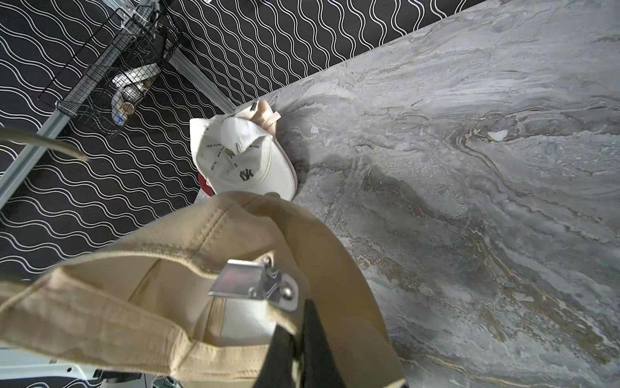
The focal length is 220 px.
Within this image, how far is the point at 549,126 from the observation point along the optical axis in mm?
287

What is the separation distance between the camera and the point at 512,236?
261mm

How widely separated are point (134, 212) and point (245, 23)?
0.650 m

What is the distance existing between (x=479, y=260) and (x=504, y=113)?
0.212 metres

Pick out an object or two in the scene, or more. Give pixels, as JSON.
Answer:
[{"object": "silver buckle", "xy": [255, 285]}]

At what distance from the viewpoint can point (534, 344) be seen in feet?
0.715

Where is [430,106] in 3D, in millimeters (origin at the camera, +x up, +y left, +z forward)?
(144, -241, 400)

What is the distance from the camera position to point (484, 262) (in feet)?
0.871

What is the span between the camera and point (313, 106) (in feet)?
2.014

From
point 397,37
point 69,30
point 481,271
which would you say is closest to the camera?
point 481,271

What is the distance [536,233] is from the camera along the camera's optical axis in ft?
0.823

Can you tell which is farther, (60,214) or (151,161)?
(151,161)

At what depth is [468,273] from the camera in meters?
0.270

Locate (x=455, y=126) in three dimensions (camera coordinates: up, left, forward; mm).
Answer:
(98, -257, 357)

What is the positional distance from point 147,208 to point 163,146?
0.210 meters

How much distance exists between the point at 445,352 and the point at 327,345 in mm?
276

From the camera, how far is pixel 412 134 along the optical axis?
396 millimetres

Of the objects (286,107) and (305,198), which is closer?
(305,198)
